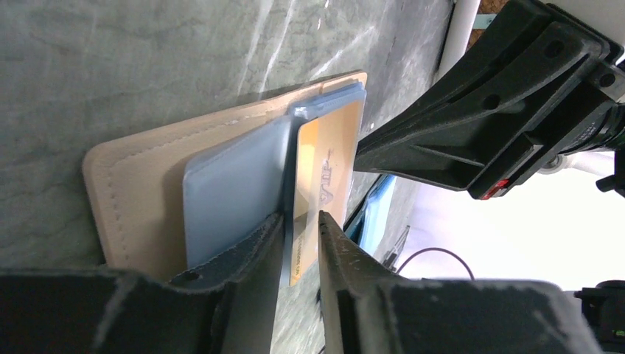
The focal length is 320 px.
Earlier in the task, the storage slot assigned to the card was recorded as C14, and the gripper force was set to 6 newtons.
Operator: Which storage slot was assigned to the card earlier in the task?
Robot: The card was assigned to storage slot C14.
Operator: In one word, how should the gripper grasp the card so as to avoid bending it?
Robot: Gently
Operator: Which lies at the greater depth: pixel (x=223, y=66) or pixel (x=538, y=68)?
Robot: The more distant is pixel (x=538, y=68).
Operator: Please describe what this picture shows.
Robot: Black gripper fingers are positioned around a wallet-like holder with a beige, stitched edge and cards on a grey surface, with other items blurred in the background.
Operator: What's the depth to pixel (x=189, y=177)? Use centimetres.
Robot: That's 9 cm.
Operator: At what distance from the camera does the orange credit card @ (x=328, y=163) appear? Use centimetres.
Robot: The orange credit card @ (x=328, y=163) sits about 16 cm away.
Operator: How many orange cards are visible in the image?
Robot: One orange card
